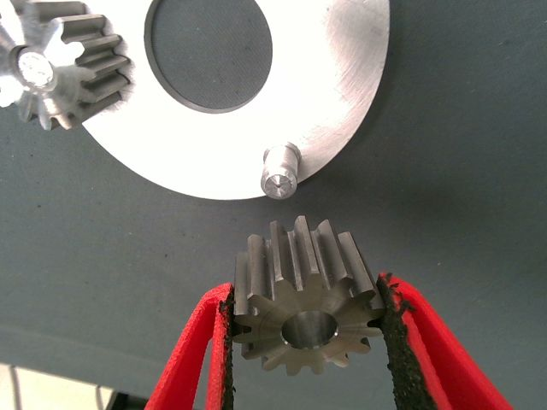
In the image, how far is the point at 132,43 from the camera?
0.127 metres

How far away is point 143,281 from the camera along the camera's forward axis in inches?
7.99

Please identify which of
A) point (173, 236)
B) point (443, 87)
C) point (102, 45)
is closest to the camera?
point (102, 45)

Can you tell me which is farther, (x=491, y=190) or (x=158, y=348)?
(x=158, y=348)

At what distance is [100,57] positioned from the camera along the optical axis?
0.117m

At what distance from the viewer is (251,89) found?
139 mm

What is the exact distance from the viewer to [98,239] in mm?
188

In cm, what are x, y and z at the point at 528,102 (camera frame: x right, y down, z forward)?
(10.7, -4.2, 13.9)

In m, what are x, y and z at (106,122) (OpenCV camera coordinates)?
(-0.076, -0.034, 0.143)

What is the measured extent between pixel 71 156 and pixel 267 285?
5.20 inches

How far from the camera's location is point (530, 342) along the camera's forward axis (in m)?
0.214

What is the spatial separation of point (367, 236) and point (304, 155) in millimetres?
61

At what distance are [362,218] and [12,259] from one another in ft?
0.695

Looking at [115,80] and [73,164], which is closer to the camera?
[115,80]

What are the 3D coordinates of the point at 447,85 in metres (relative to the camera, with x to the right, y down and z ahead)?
(0.071, -0.048, 0.136)

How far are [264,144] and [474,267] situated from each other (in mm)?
139

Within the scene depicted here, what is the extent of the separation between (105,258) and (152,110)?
0.104 metres

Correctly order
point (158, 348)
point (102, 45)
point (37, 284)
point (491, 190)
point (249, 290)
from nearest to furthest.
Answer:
point (249, 290) < point (102, 45) < point (491, 190) < point (37, 284) < point (158, 348)

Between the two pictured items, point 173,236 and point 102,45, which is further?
point 173,236

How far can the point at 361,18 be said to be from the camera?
0.393ft

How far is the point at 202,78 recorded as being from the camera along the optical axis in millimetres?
138

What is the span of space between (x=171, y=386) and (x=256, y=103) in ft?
0.352

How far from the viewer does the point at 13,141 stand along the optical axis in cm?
15.9
